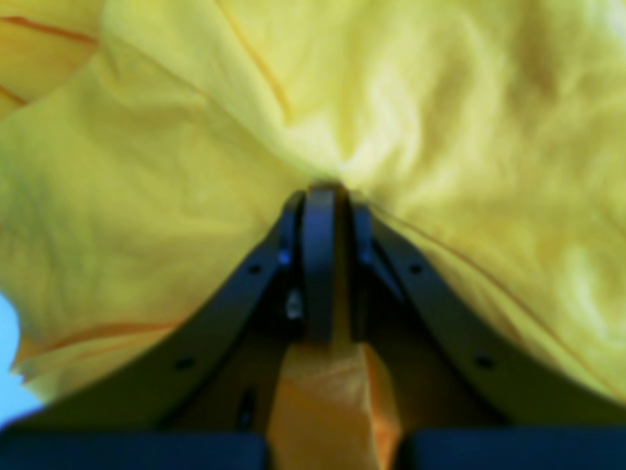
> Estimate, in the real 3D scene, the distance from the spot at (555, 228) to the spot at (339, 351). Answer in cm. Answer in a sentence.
Taking depth into account, the spot at (555, 228) and the spot at (339, 351) are 7.5 centimetres apart.
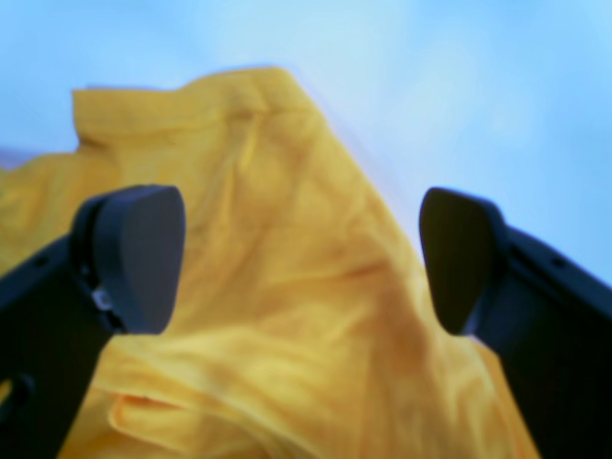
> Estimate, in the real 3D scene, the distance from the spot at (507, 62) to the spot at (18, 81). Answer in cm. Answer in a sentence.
Taking depth into account, the spot at (507, 62) and the spot at (18, 81) are 25.5 centimetres apart.
